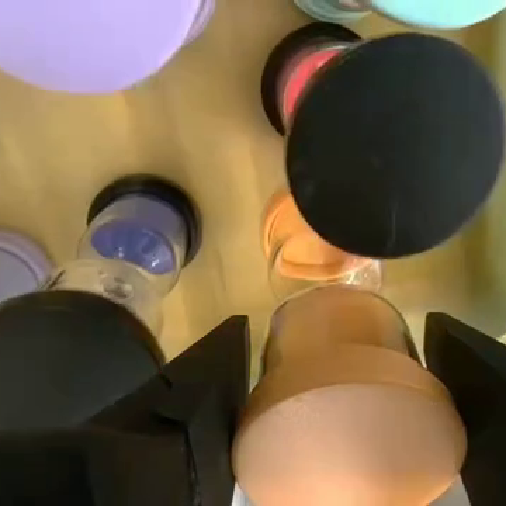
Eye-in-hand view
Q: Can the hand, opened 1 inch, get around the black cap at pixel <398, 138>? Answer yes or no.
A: No
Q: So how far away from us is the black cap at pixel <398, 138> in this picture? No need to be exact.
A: 9 centimeters
